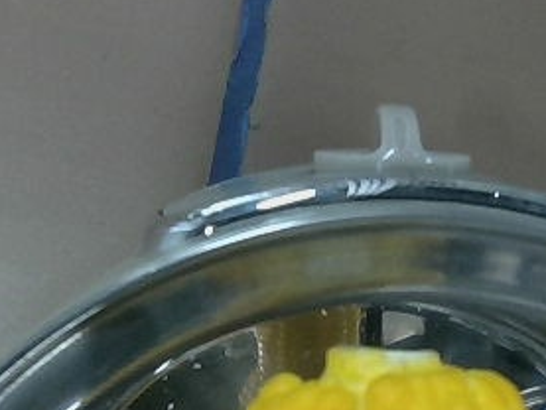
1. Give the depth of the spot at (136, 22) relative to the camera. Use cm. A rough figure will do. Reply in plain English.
From the lens, the spot at (136, 22) is about 31 cm away.
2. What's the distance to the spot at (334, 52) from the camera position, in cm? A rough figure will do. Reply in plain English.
From where the picture was taken, the spot at (334, 52) is about 31 cm away.
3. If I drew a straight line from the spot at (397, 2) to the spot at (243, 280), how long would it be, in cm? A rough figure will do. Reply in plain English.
The actual distance between the spot at (397, 2) and the spot at (243, 280) is close to 16 cm.
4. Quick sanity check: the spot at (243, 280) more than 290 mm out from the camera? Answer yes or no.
no
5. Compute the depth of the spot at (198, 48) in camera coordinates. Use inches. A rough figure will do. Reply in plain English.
The spot at (198, 48) has a depth from the camera of 12 in.
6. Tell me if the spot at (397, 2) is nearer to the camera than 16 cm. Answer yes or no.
no
